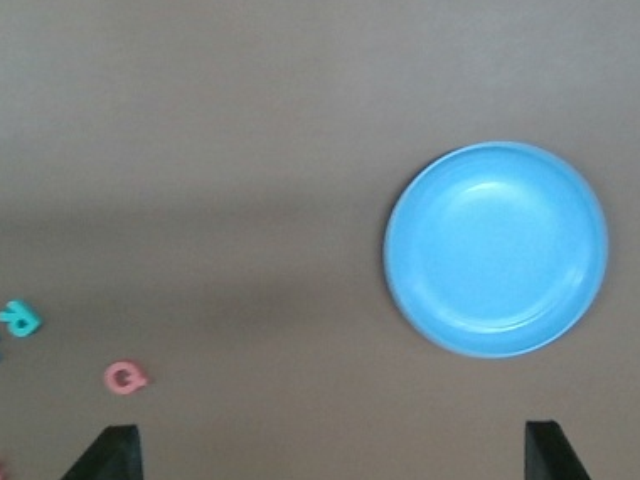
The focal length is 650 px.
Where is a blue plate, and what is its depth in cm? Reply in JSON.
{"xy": [496, 234], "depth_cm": 60.6}
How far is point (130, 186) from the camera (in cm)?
61.0
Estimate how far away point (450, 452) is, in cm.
63.7
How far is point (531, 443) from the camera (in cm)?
14.0
